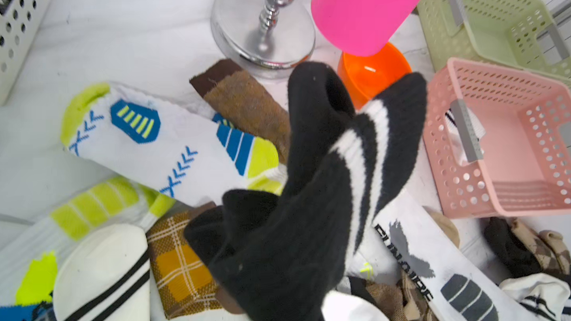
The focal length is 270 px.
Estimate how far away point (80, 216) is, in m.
0.21
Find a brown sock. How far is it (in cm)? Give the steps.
Pixel: (227, 87)
Endpoints: (234, 126), (265, 89)
Apparent size = √((265 − 234)² + (126 − 89)²) = 48 px
True size ≈ 5.2 cm
Depth = focal length × true size / apparent size = 270 × 5.2 / 48 = 29.2 cm
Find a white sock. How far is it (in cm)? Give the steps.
Pixel: (193, 157)
Endpoints: (158, 190), (189, 111)
Apparent size = √((189 − 158)² + (190 − 111)²) = 85 px
True size ≈ 8.1 cm
Depth = focal length × true size / apparent size = 270 × 8.1 / 85 = 25.7 cm
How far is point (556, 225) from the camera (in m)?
0.45
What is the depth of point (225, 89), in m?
0.28
